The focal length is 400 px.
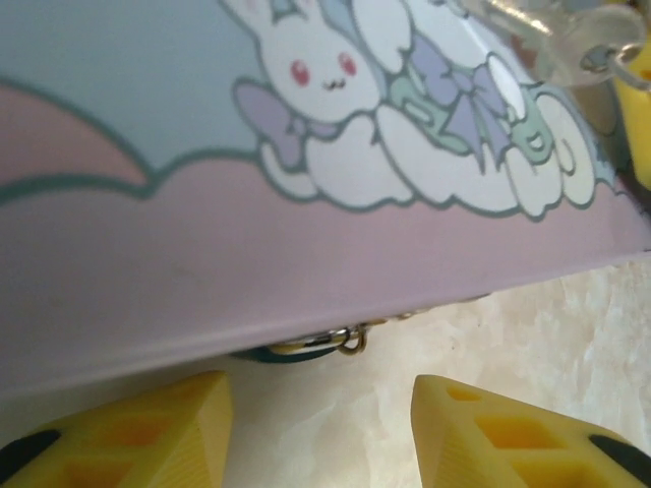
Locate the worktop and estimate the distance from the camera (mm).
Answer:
(549,337), 203 mm

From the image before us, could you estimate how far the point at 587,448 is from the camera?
61mm

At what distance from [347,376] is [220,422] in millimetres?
49

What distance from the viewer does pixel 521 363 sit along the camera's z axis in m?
0.18

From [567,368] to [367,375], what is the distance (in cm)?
14.0

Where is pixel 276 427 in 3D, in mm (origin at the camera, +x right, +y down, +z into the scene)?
(-11, 49, 108)

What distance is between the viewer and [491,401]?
0.08m

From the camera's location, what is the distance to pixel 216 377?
8.6 cm

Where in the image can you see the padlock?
[290, 352]

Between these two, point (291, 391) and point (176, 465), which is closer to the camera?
point (176, 465)

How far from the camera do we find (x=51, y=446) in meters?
0.06

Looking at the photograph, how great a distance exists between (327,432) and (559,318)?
0.531 feet

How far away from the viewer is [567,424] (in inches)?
2.68

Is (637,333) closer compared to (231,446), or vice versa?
(231,446)

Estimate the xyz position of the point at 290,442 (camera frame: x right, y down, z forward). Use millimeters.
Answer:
(-8, 54, 109)

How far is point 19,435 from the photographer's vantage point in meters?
0.08

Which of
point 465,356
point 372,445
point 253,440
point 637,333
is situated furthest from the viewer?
point 637,333

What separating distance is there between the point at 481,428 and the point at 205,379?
0.181 feet

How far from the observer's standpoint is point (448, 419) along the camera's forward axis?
7.1cm
